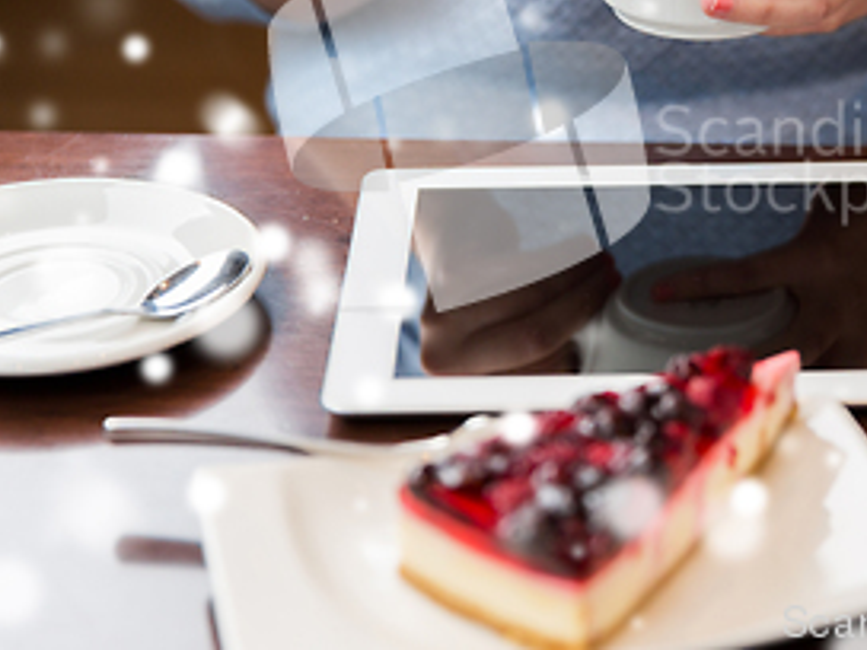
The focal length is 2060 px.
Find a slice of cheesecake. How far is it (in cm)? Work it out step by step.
Pixel: (591, 498)
Edges: (425, 591), (798, 368)
Size in pixels = sqrt((798 - 425)**2 + (591 - 368)**2) = 435 px
Physical size ~ 12.5 cm
Depth = focal length * physical size / size in pixels = 2060 * 12.5 / 435 = 59.2 cm
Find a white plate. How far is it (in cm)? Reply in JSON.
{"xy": [715, 597], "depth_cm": 59.3}
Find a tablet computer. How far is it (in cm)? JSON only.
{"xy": [686, 281], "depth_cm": 75.1}
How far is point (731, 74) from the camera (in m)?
0.970
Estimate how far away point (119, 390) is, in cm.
69.6
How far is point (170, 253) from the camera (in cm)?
76.0
